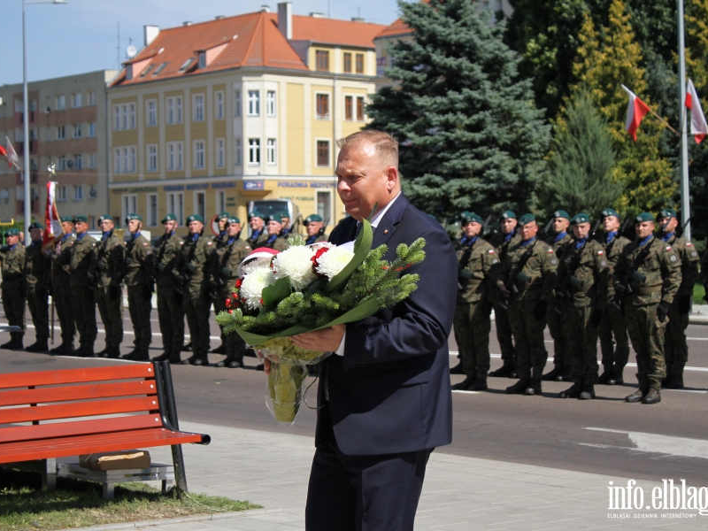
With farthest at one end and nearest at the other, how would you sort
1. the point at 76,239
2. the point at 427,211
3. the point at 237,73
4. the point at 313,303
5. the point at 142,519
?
the point at 237,73, the point at 427,211, the point at 76,239, the point at 142,519, the point at 313,303

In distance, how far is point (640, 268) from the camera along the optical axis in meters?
11.7

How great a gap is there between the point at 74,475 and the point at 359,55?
67.0 meters

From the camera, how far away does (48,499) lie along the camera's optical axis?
6.54 meters

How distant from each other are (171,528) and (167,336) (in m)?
10.5

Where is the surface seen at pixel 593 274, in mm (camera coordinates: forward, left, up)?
(12621, -2829, -110)

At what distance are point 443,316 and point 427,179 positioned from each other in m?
26.8

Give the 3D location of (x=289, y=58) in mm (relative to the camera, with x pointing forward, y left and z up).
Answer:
(67921, 4086, 13158)

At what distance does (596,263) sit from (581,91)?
21224mm

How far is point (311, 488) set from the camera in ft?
13.0

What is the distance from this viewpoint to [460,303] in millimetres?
13201

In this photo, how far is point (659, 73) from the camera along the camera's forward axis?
35.6 meters

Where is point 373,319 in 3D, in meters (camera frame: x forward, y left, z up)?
(3.60, -0.07, -0.18)

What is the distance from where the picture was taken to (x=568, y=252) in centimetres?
1284

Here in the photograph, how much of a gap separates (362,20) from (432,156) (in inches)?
1937

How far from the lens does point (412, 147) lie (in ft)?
99.9

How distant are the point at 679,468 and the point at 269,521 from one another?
3.54 meters

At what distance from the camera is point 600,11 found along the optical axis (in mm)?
37130

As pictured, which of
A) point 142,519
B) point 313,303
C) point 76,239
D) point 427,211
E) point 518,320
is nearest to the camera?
point 313,303

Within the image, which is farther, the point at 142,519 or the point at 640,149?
the point at 640,149

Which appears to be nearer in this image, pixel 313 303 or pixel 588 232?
pixel 313 303

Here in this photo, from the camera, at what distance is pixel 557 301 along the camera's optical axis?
1281 cm

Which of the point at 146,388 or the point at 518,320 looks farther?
the point at 518,320
